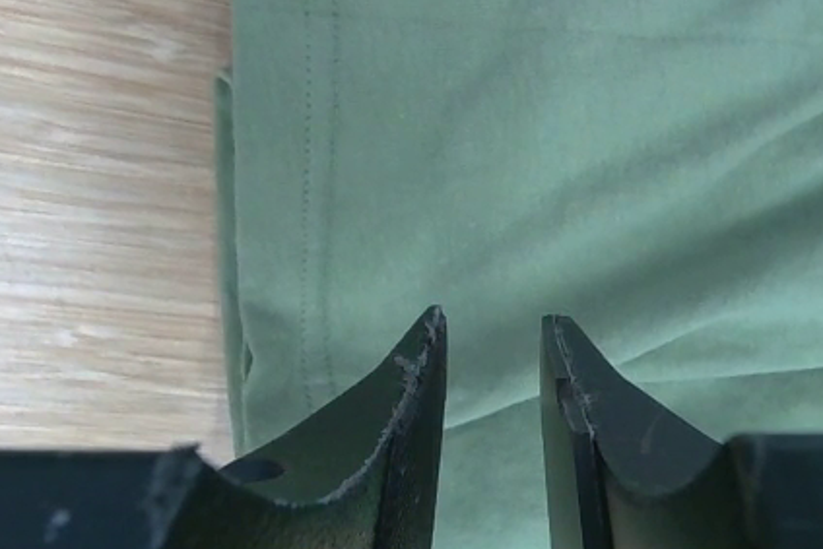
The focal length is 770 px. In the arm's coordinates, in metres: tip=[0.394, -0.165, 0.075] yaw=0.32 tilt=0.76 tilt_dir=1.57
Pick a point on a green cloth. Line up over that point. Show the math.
Green cloth: at (816, 173)
Where the gripper would land: (442, 274)
Gap right in the image: about 0.106 m
Gap up in the image: about 0.024 m
Image right, in the arm's axes = (cos(yaw), sin(yaw)) = (cos(0.32), sin(0.32)) = (0.949, 0.315)
Image up, in the arm's axes = (-sin(yaw), cos(yaw)) = (-0.315, 0.949)
Move = gap right * image right + gap up * image up = 0.106 * (0.949, 0.315) + 0.024 * (-0.315, 0.949) = (0.093, 0.056) m
Target = tip + move = (0.394, -0.165) + (0.093, 0.056) = (0.487, -0.109) m
Length of the move = sqrt(0.093^2 + 0.056^2) = 0.109 m
Already lined up (within 0.02 m)? 0.109 >= 0.02, so no
